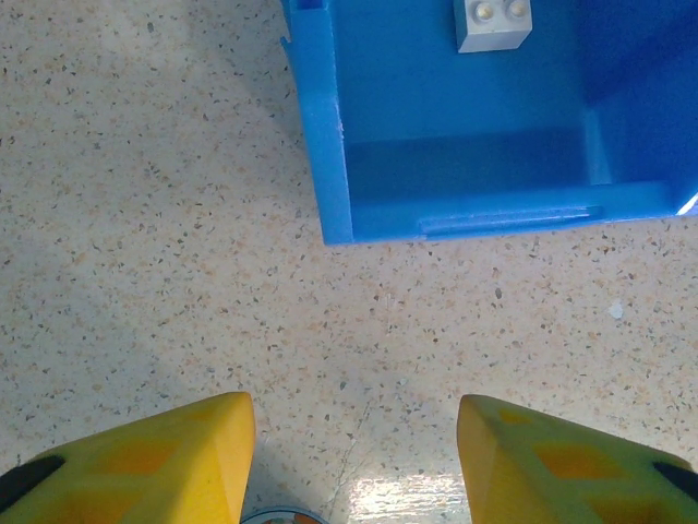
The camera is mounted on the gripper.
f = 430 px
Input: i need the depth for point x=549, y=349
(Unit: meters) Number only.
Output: 0.223
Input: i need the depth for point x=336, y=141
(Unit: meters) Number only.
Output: 0.124
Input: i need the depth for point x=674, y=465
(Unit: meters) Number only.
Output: 0.062
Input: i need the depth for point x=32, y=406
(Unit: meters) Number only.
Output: 0.223
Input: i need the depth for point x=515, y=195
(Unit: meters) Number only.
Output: 0.171
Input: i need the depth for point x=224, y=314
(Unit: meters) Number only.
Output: 0.224
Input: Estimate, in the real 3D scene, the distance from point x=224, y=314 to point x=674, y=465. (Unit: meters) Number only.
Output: 0.198
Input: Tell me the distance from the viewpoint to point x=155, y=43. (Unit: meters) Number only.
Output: 0.225
